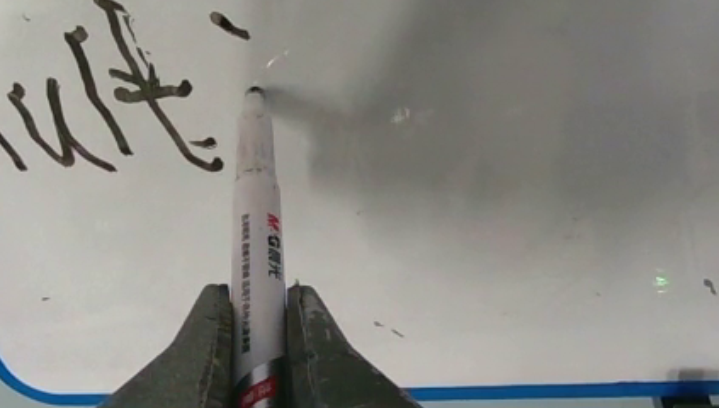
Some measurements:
Is the surface at 340,398 less than 4.4 cm from the camera?
A. Yes
B. No
=> B
Is the surface at 257,381 less than 20 cm from the camera?
A. No
B. Yes
=> B
Is the surface at 306,96 less than 13 cm from the camera?
A. No
B. Yes
=> A
Is the surface at 653,96 less than 9.7 cm from the camera?
A. Yes
B. No
=> B
Is the surface at 585,345 less than 30 cm from the camera?
A. Yes
B. No
=> A
Is the surface at 619,199 less than 7.5 cm from the camera?
A. Yes
B. No
=> B
Guess how far the surface at 444,221 is from the lens.
A. 18 cm
B. 9 cm
C. 4 cm
=> A
What's the straight distance from the surface at 340,398 over to the surface at 653,96?
A. 5 cm
B. 1 cm
C. 3 cm
D. 10 cm
=> D
